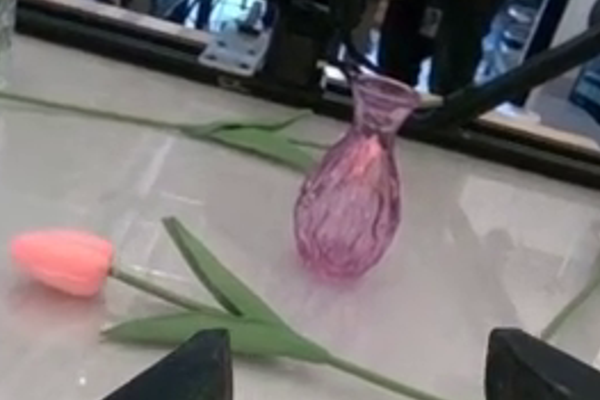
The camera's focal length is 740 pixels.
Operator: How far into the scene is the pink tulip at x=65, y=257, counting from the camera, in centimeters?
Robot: The depth is 33.6 centimeters.
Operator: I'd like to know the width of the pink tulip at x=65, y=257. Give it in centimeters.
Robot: Close to 2.6 centimeters.
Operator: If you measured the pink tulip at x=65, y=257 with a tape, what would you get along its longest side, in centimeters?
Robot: Roughly 4.4 centimeters at its longest.
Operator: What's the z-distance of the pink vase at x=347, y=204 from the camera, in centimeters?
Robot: Looks like 40.3 centimeters.
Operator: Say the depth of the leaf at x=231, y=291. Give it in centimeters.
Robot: 35.0 centimeters, roughly.
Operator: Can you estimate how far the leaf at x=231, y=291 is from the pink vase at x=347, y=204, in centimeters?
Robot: Just about 9.0 centimeters.
